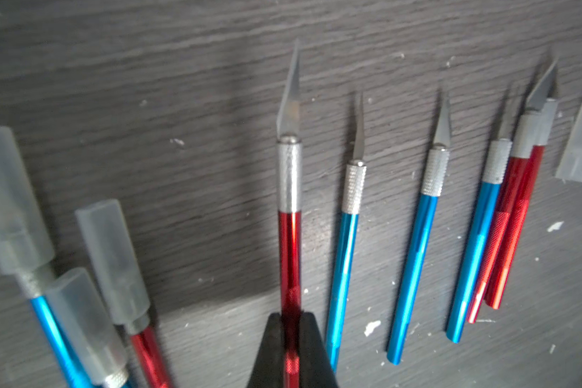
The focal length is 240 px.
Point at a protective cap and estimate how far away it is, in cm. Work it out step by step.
Position in the image: (73, 298)
Edge pixels: (62, 275), (110, 375)
Size in the image = √((110 − 62)² + (375 − 275)²) = 111 px
Actual size ≈ 3.9 cm
Depth = focal length × actual size / size in the image = 240 × 3.9 / 111 = 8.4 cm
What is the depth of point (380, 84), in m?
0.096
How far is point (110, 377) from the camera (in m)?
0.088
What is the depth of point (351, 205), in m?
0.100
